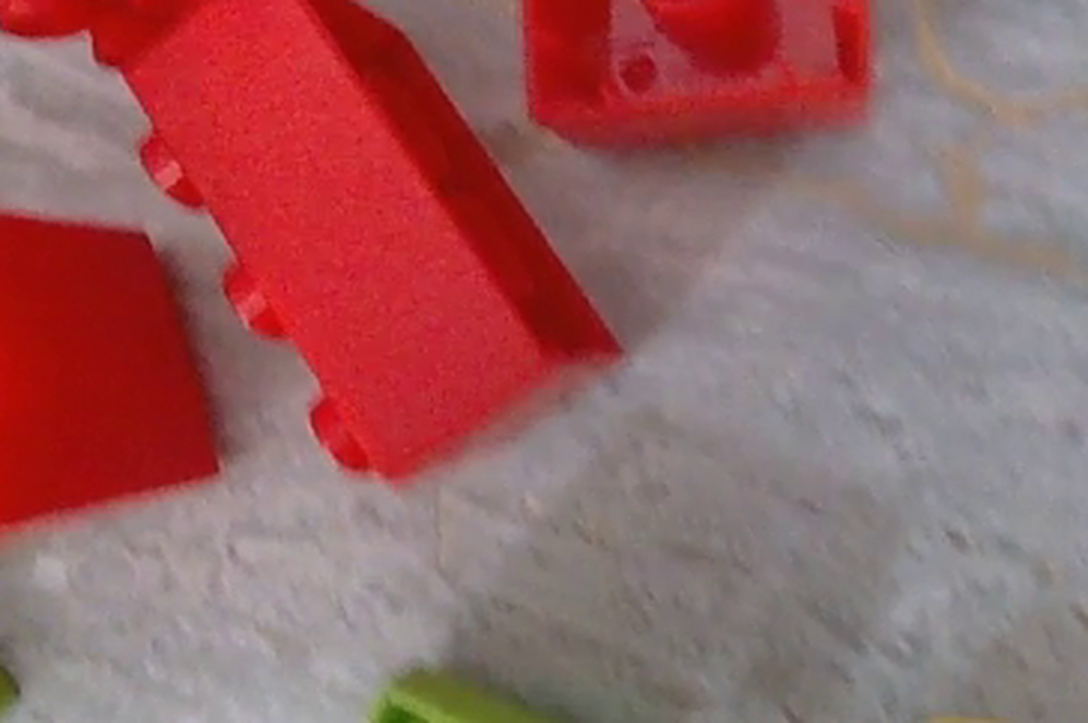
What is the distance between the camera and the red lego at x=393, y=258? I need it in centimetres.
Looks like 10.4 cm.
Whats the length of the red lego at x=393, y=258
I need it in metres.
Around 0.048 m long.
